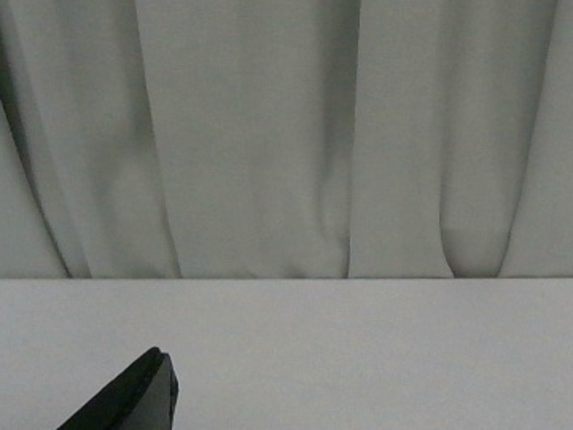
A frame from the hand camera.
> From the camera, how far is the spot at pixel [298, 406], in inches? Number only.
16.9
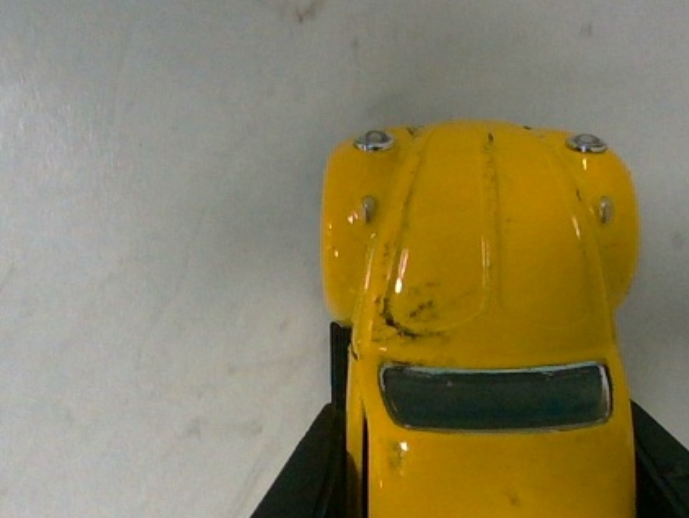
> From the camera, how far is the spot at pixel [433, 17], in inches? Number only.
4.2
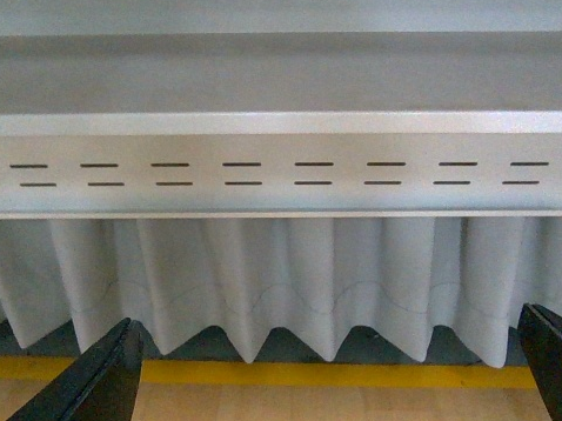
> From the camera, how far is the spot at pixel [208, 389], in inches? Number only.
30.8
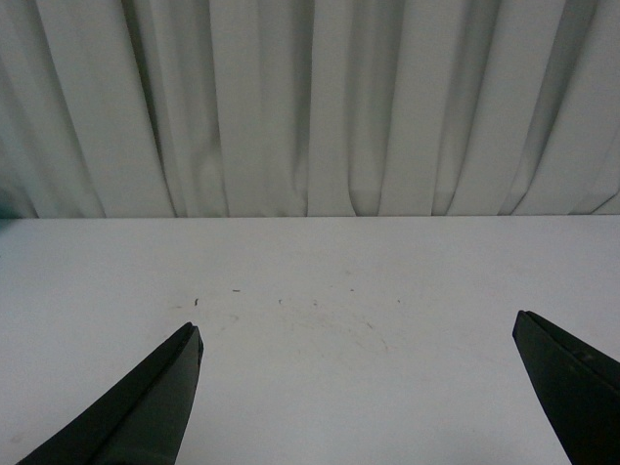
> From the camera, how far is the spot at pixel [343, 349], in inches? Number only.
17.1
